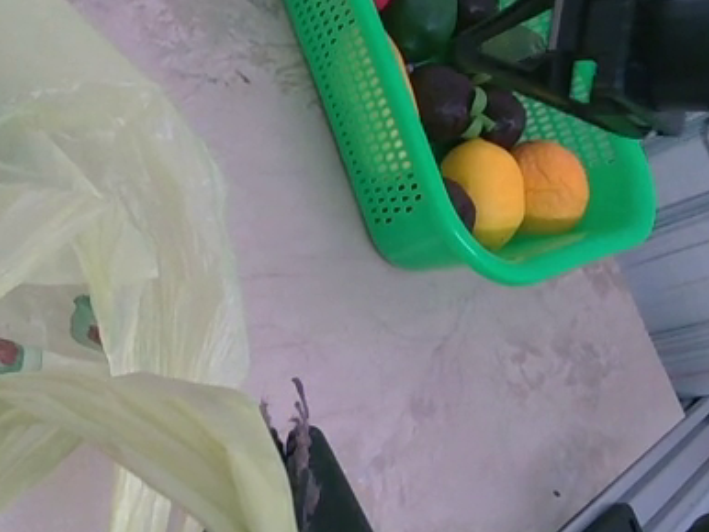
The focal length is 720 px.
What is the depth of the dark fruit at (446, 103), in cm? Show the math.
Real span ≈ 5.6 cm
Edges: (436, 64), (456, 136)
Span in pixels = √((456 - 436)² + (136 - 64)²) = 75 px
Depth = focal length × real span / span in pixels = 720 × 5.6 / 75 = 53.8 cm
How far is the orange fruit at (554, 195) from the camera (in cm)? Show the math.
Real span ≈ 7.1 cm
Edges: (547, 141), (559, 232)
Span in pixels = √((559 - 547)² + (232 - 141)²) = 92 px
Depth = focal length × real span / span in pixels = 720 × 7.1 / 92 = 55.6 cm
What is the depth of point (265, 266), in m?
0.45
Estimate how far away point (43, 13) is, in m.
0.42
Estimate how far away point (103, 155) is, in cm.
40.5
